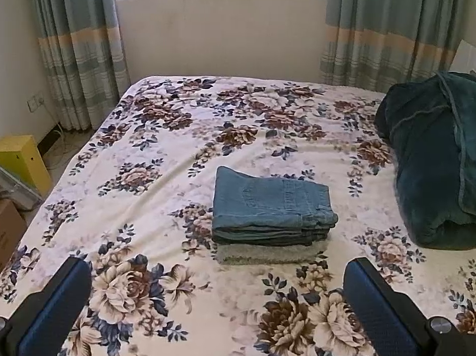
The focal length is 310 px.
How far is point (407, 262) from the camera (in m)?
0.764
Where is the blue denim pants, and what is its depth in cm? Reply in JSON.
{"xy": [271, 203], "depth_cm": 79.4}
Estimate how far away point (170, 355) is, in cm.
60.6
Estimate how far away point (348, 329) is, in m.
0.635
